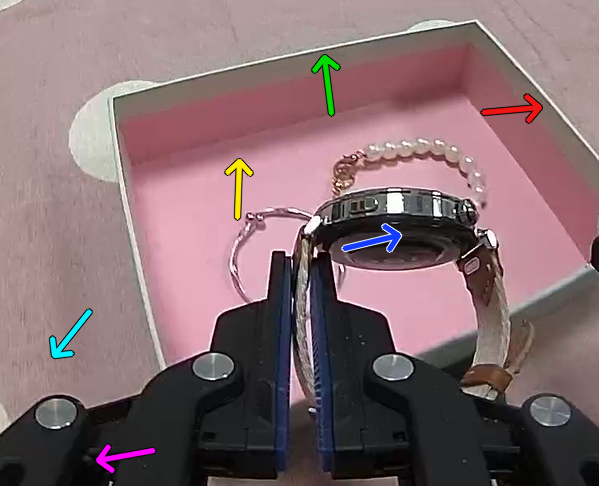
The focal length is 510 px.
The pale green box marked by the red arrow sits 8.9 in from the camera.
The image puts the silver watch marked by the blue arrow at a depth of 4.7 in.
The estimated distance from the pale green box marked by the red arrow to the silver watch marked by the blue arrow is 6.2 in.
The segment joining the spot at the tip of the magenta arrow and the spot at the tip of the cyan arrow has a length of 5.3 in.
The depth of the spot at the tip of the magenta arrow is 2.8 in.
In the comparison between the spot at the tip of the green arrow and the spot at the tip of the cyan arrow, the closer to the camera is the spot at the tip of the cyan arrow.
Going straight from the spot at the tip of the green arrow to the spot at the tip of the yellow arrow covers 2.7 in.
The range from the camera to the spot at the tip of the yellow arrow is 10.0 in.
